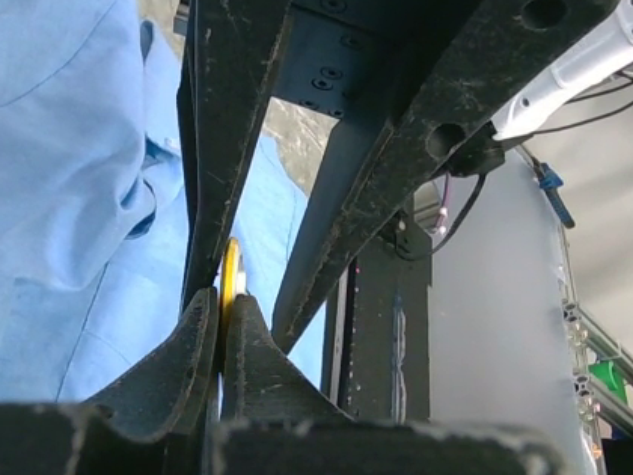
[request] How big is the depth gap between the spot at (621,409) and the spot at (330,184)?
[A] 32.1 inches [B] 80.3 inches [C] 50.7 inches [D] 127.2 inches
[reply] [A] 32.1 inches
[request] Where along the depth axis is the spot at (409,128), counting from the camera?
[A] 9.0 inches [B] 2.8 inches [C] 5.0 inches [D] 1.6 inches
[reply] [C] 5.0 inches
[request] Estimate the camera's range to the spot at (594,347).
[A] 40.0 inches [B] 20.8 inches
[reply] [A] 40.0 inches
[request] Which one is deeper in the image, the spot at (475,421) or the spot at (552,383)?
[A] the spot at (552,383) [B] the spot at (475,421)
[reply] [A] the spot at (552,383)
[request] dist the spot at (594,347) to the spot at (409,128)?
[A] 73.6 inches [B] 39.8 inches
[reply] [B] 39.8 inches
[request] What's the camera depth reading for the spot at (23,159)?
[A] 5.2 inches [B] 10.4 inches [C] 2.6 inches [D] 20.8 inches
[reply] [B] 10.4 inches
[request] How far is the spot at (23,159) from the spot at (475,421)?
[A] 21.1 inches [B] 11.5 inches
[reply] [A] 21.1 inches
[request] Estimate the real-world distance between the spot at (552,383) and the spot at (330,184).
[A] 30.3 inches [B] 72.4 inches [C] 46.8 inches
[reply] [A] 30.3 inches
